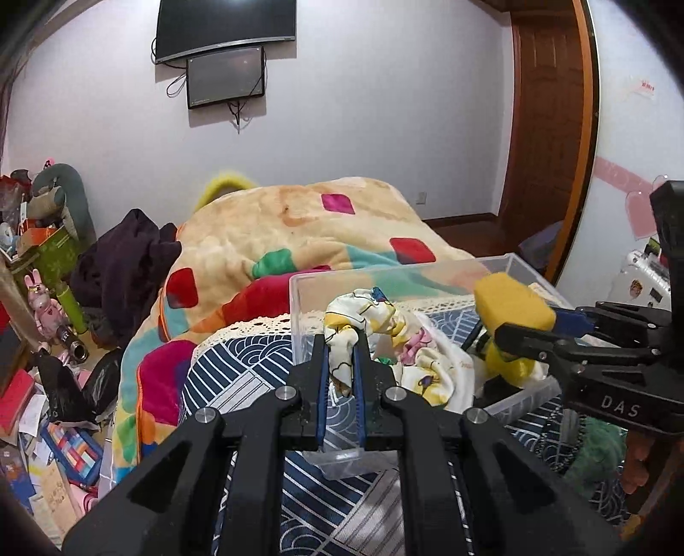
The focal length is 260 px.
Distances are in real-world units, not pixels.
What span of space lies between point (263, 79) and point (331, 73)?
373 mm

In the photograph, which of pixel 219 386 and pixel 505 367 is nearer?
pixel 505 367

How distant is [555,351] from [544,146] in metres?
2.085

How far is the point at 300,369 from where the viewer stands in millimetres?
94

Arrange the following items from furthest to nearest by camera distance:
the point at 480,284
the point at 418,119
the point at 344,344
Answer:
the point at 418,119 > the point at 480,284 > the point at 344,344

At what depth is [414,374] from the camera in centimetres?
13.1

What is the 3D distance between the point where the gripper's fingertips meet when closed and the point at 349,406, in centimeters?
9.3

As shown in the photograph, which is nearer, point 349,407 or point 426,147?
point 349,407

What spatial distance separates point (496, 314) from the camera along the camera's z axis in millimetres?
141

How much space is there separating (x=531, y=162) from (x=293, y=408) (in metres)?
2.231

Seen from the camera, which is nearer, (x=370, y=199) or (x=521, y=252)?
(x=370, y=199)

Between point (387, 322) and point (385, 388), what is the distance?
64 millimetres

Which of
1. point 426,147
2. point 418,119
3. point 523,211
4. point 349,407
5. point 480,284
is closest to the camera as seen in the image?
point 480,284

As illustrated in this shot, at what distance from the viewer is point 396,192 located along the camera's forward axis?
32.10 inches

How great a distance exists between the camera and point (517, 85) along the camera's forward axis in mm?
1302

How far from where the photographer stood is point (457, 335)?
0.258 metres

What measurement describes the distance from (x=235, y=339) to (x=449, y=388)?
0.217 metres

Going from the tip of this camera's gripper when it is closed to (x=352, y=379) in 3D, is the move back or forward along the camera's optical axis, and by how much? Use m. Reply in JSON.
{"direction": "back", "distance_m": 0.020}

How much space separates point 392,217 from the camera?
706 mm

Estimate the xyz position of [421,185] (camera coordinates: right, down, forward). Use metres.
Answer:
(0.546, -0.630, 1.700)

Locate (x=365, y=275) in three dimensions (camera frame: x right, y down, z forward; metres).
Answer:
(0.021, -0.001, 0.240)

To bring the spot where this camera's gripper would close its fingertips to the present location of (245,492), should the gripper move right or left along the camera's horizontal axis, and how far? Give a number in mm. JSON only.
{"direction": "left", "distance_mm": 21}

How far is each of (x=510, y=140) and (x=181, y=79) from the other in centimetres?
231.1

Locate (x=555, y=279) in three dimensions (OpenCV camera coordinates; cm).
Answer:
(113.7, 1.7, 106.4)

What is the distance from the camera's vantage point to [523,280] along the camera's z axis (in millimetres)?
245

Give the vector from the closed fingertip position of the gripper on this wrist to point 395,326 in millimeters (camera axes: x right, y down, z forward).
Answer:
(30, -6, 16)

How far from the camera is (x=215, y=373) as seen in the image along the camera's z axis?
218 millimetres
